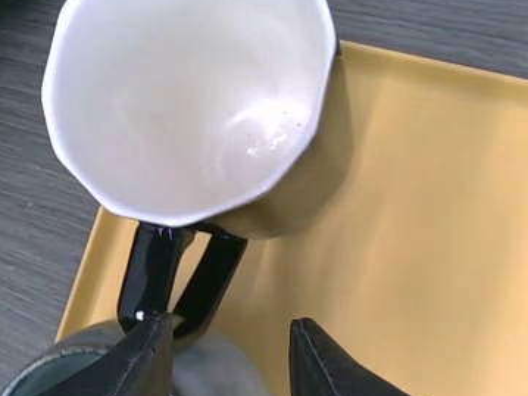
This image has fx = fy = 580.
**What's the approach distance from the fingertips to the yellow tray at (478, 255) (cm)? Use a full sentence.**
The approach depth from the fingertips to the yellow tray is about 6.7 cm.

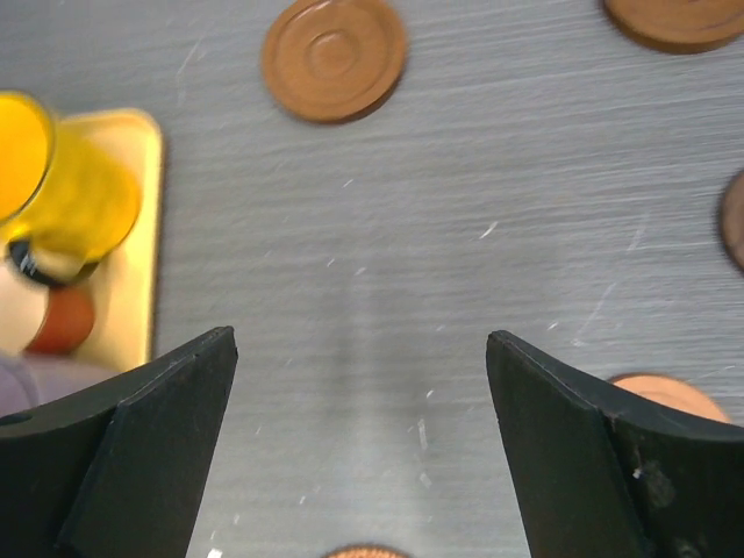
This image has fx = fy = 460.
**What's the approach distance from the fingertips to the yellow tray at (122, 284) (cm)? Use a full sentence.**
The approach depth from the fingertips to the yellow tray is about 12.9 cm.

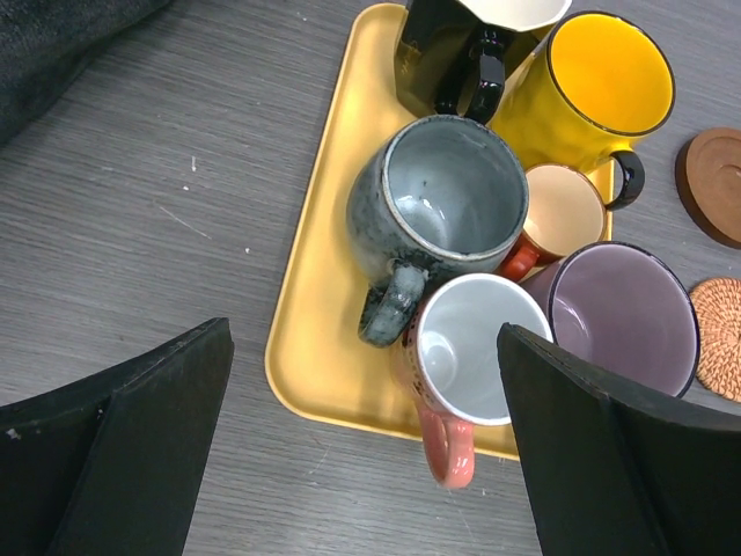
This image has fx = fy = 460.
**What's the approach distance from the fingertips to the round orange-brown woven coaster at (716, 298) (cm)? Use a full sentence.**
The approach depth from the fingertips to the round orange-brown woven coaster is about 13.0 cm.

